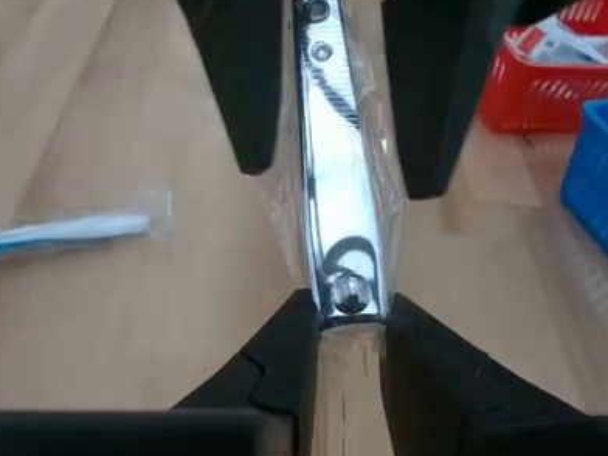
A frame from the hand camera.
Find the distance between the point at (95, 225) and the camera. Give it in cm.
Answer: 22.4 centimeters
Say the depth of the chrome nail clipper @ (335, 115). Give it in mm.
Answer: 117 millimeters
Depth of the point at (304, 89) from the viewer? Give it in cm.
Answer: 12.0 centimeters
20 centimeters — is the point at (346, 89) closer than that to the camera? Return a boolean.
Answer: True
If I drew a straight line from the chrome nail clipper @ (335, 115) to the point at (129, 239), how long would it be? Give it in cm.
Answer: 14.6 centimeters
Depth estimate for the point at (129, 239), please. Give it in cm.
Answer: 23.1 centimeters
